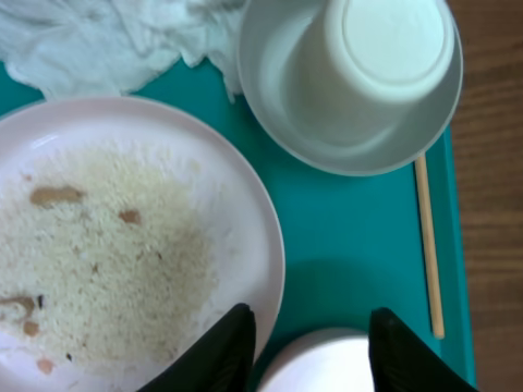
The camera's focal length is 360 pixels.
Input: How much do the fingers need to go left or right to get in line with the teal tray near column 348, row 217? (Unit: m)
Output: right: 0.023
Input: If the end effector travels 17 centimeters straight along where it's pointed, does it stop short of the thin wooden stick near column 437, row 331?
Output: no
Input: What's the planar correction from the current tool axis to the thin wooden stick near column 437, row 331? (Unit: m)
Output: right: 0.084, then down: 0.113
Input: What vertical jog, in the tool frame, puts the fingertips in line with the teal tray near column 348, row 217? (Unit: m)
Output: down: 0.040
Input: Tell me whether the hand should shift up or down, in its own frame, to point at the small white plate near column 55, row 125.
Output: up
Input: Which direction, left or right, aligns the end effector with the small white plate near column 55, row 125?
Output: left
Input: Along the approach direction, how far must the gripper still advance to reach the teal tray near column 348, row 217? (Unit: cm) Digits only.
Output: 12.8
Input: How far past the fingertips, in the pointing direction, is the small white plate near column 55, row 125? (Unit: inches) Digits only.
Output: 4.3
